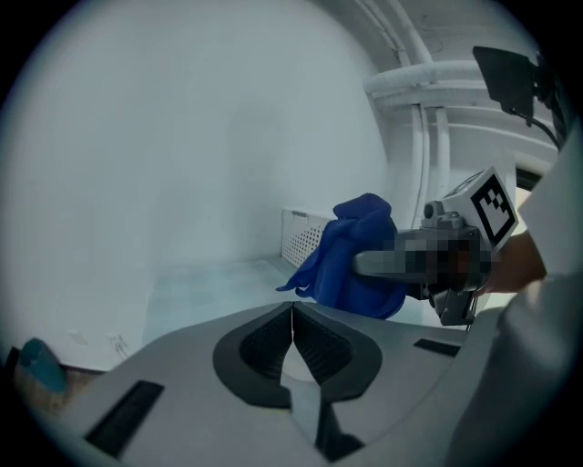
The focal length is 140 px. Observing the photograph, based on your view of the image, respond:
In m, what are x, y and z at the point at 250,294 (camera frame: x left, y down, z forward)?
(0.109, 0.158, 0.339)

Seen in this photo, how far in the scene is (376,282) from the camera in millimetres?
122

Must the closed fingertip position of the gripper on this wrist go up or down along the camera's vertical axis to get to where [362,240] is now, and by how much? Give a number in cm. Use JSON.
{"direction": "up", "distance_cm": 4.7}

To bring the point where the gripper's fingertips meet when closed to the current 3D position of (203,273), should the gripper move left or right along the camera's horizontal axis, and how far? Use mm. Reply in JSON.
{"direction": "left", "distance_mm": 284}

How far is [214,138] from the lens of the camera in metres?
0.351

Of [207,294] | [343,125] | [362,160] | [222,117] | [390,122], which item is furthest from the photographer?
[390,122]

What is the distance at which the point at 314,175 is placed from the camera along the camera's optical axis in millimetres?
605

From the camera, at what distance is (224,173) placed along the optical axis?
403 mm

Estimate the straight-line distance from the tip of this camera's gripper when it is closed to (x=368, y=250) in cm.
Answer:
8.2

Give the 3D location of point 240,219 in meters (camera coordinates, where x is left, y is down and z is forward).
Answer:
(0.183, -0.053, 0.473)

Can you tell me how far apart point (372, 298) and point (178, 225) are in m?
0.509

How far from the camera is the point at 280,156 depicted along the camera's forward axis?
19.32 inches

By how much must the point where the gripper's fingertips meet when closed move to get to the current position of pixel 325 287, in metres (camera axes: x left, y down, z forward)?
(-0.028, 0.003, 0.028)

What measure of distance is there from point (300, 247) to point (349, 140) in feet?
2.278

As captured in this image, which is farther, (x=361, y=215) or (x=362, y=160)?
(x=362, y=160)

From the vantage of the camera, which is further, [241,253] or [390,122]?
[390,122]

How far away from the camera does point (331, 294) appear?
135mm

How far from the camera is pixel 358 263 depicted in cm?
12.8

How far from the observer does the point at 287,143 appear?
0.490 m

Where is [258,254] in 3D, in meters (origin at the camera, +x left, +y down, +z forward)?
(0.135, 0.080, 0.547)

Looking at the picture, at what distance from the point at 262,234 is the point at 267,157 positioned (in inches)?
11.68

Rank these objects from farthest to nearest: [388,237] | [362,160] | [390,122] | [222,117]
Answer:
[390,122], [362,160], [222,117], [388,237]

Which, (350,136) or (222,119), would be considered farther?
(350,136)

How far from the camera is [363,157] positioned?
2.603 feet

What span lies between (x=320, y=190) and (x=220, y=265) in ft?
1.787

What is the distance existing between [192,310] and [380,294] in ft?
1.139

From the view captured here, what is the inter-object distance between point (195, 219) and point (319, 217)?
15.36 inches
